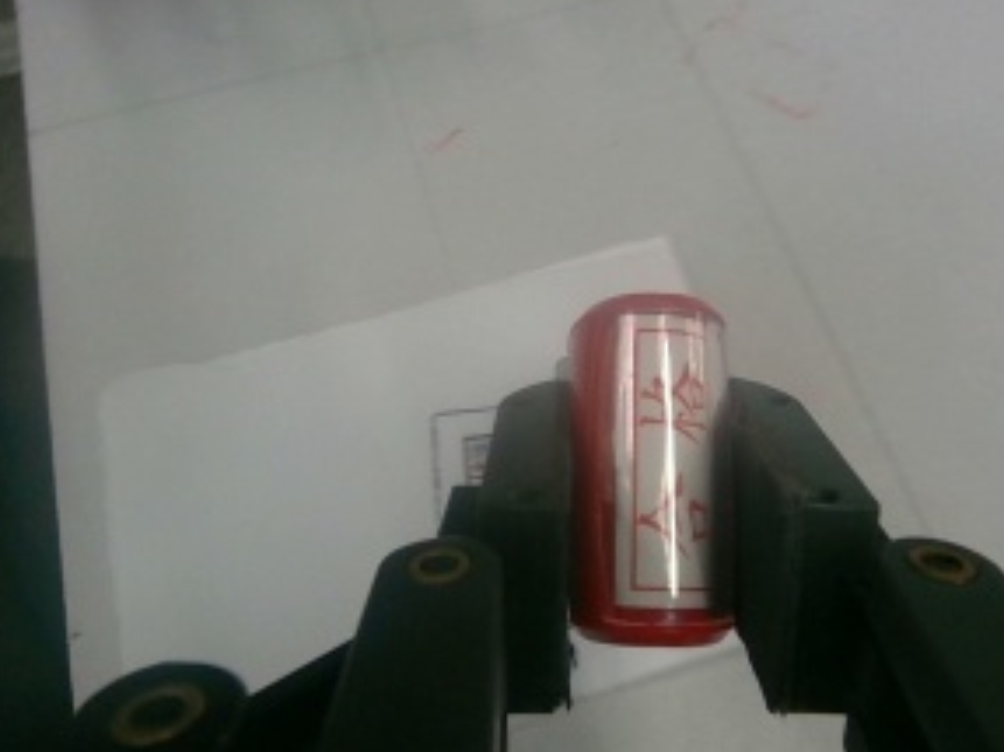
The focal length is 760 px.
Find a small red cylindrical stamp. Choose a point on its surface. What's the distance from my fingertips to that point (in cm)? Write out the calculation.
Where the fingertips would meet: at (636, 445), depth ~ 11.2 cm
Small red cylindrical stamp: at (652, 599), depth ~ 9.0 cm
Ahead = object depth - fingertip depth = 9.0 - 11.2 = -2.2 cm
Right of the fingertips ~ 0.0 cm
Down from the fingertips ~ 1.7 cm
Distance = sqrt(ahead**2 + right**2 + down**2) = sqrt((-2.2)**2 + 0.0**2 + 1.7**2) = 2.8 cm
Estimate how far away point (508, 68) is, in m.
0.234
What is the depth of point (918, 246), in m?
0.214
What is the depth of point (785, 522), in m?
0.076
